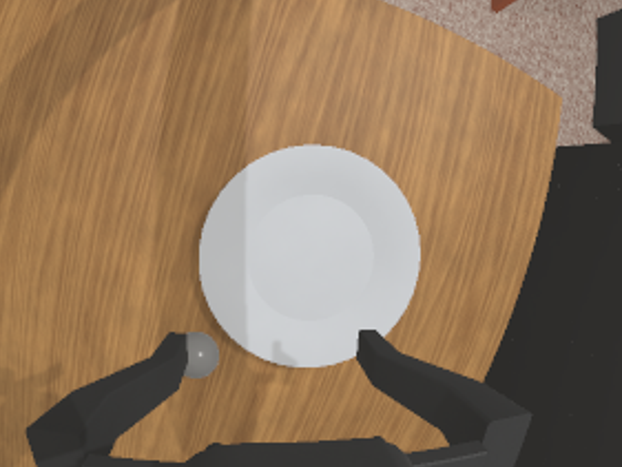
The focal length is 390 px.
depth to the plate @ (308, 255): 0.460 metres.
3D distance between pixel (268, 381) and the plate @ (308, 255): 0.173 metres.
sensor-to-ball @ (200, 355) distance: 0.401 metres.
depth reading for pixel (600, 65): 1.534 metres.
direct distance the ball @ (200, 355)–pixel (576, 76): 2.105 metres.
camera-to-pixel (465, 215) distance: 0.495 metres.
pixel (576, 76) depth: 1.554 metres.
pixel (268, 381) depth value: 0.474 metres.
